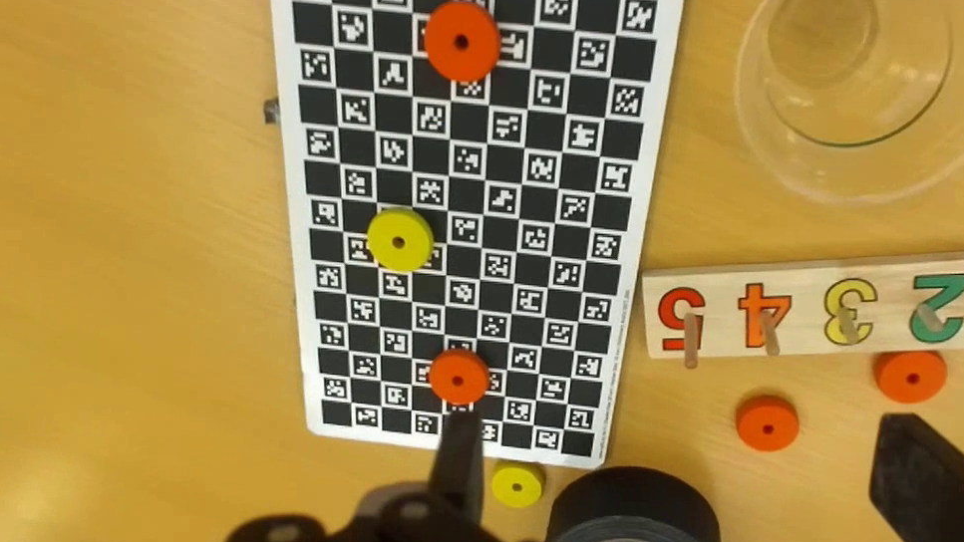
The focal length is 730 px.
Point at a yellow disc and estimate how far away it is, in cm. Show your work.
Position in the image: (411, 227)
Edge pixels: (367, 240), (434, 240)
Apparent span = 434 − 367 = 67 px
True span ≈ 3.8 cm
Distance = focal length × true span / apparent span = 730 × 3.8 / 67 = 41.4 cm
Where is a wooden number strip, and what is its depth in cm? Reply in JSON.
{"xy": [805, 342], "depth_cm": 41.2}
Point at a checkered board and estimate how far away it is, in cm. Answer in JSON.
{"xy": [540, 208], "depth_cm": 39.9}
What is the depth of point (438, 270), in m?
0.422
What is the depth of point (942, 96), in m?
0.352
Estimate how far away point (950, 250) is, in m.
0.387
